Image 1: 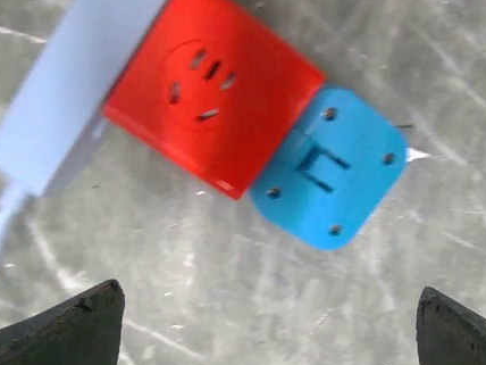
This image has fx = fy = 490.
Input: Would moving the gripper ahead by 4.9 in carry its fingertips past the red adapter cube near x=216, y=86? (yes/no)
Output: yes
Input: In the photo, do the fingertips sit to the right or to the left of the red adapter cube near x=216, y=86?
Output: right
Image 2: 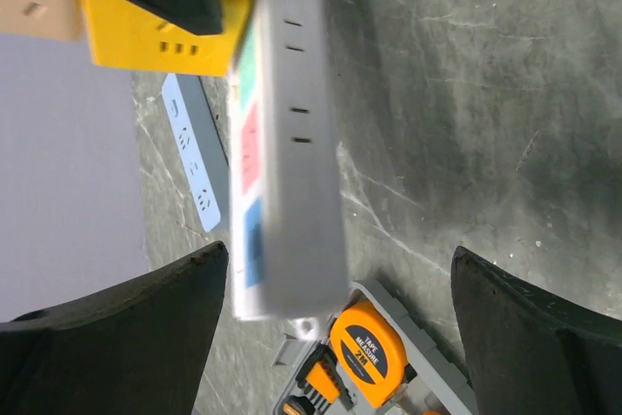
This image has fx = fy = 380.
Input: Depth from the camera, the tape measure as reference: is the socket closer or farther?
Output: farther
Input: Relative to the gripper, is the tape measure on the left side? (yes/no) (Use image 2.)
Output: no
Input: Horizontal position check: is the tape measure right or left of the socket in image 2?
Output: right
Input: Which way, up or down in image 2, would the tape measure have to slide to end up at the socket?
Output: up
